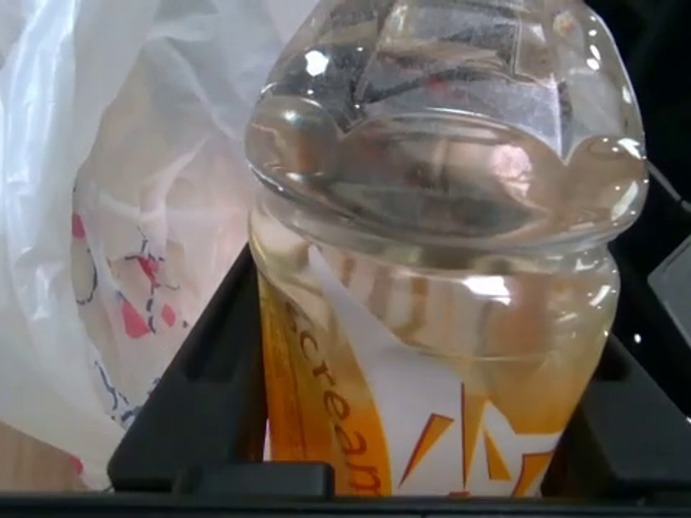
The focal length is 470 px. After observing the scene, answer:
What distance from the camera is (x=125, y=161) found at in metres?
0.31

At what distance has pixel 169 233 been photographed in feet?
1.18

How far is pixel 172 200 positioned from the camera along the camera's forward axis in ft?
1.17

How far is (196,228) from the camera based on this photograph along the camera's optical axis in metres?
0.37

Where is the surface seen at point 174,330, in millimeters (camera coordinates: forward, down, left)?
(336, 51, 121)

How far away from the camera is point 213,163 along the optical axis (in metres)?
0.34

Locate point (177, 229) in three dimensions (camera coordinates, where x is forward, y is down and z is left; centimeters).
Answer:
(36.3, -2.2, 12.9)

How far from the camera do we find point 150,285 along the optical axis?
1.078 feet

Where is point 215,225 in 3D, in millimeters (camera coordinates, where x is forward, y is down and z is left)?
(367, -26, 101)

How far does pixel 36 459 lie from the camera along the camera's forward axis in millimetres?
178

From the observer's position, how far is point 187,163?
1.127 ft

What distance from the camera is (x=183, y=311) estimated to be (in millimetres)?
350
